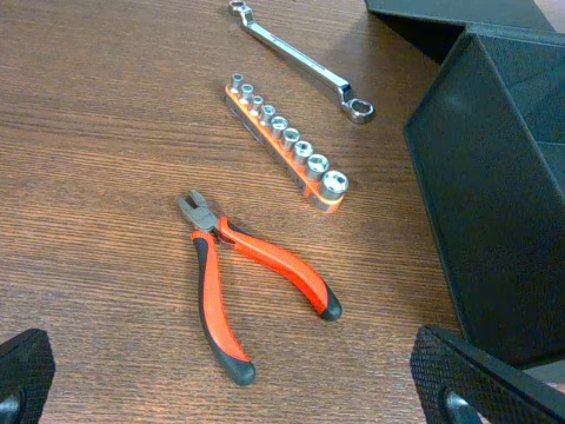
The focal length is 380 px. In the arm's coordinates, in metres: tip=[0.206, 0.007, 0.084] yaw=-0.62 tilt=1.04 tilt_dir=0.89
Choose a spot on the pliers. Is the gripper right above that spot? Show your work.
Pliers: at (214, 227)
Spot straight below the gripper: (209, 401)
Error right in the image ≈ -0.002 m
Error up in the image ≈ 0.087 m
Image right, in the arm's axes = (cos(yaw), sin(yaw)) = (cos(-0.62), sin(-0.62)) = (0.814, -0.581)
Image up, in the arm's axes = (-sin(yaw), cos(yaw)) = (0.581, 0.814)
Move = error right * image right + error up * image up = -0.002 * (0.814, -0.581) + 0.087 * (0.581, 0.814) = (0.049, 0.072) m
Goal = tip + move = (0.206, 0.007) + (0.049, 0.072) = (0.255, 0.079) m
Distance to move = sqrt(0.049^2 + 0.072^2) = 0.087 m
Lined up (within 0.02 m)? 0.087 >= 0.02, so no
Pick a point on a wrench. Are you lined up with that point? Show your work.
Wrench: at (358, 107)
Spot straight below the gripper: (209, 401)
Error right in the image ≈ 0.103 m
Error up in the image ≈ 0.203 m
Image right, in the arm's axes = (cos(yaw), sin(yaw)) = (cos(-0.62), sin(-0.62)) = (0.814, -0.581)
Image up, in the arm's axes = (-sin(yaw), cos(yaw)) = (0.581, 0.814)
Move = error right * image right + error up * image up = 0.103 * (0.814, -0.581) + 0.203 * (0.581, 0.814) = (0.202, 0.105) m
Goal = tip + move = (0.206, 0.007) + (0.202, 0.105) = (0.408, 0.112) m
Distance to move = sqrt(0.202^2 + 0.105^2) = 0.228 m
Lined up (within 0.02 m)? 0.228 >= 0.02, so no
